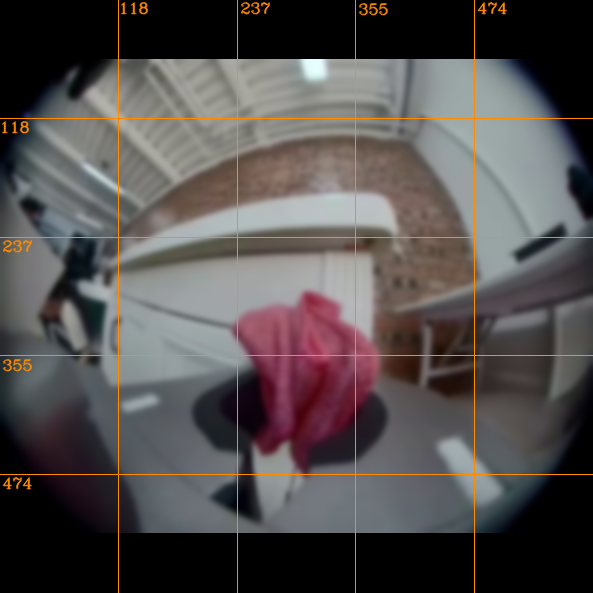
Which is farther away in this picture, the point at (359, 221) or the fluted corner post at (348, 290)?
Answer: the fluted corner post at (348, 290)
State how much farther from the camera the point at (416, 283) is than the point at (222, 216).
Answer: 37.1 cm
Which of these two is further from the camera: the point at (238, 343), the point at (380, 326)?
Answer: the point at (380, 326)
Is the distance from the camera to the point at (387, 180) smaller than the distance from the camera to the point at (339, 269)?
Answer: no
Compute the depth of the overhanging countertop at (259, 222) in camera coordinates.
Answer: 13.8 cm
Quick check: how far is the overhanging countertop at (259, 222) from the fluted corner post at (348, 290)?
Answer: 11.8 cm
